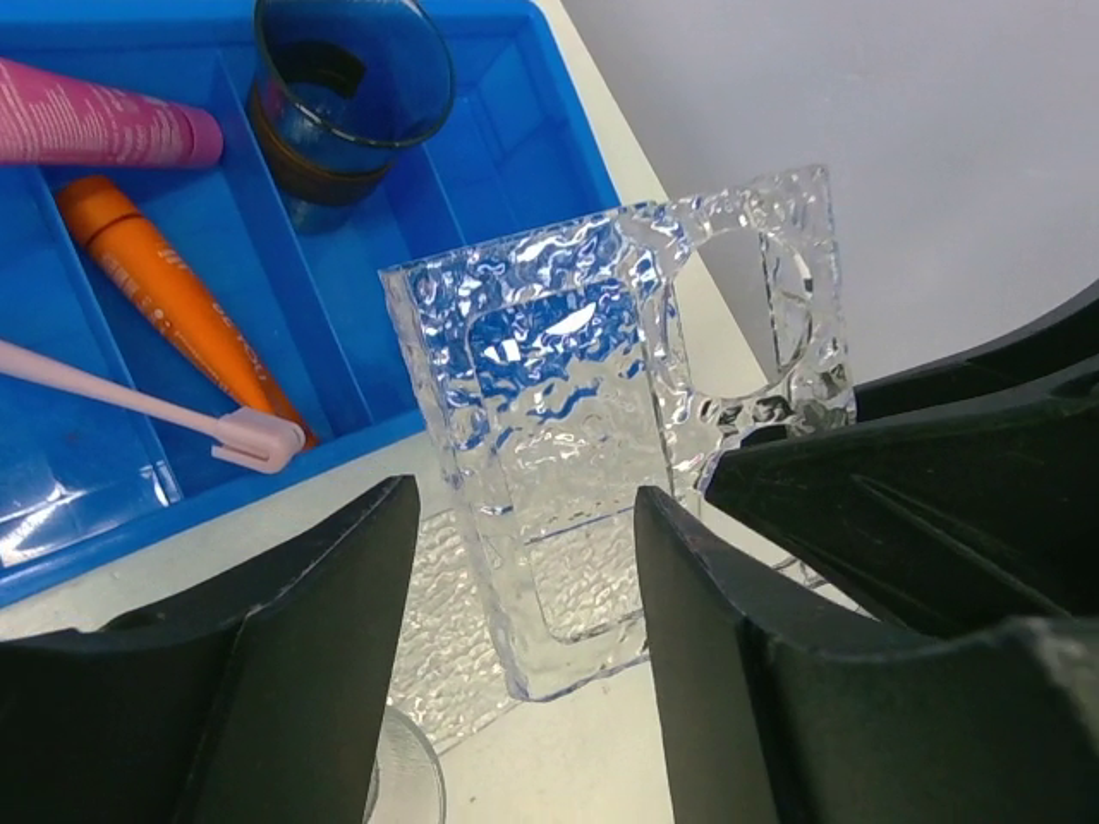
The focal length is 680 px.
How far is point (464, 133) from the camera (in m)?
0.428
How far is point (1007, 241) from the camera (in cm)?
42.2
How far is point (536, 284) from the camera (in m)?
0.134
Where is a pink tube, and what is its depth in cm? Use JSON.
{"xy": [59, 119], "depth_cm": 24.1}
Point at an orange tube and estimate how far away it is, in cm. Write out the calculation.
Pixel: (105, 222)
Endpoints: (165, 337), (212, 294)
Size in pixels = sqrt((212 - 165)^2 + (337 - 294)^2) = 64 px
Actual size: about 2.8 cm
Depth = focal length * actual size / size in pixels = 680 * 2.8 / 64 = 29.7 cm
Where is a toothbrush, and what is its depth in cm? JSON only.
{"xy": [261, 442], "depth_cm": 24.5}
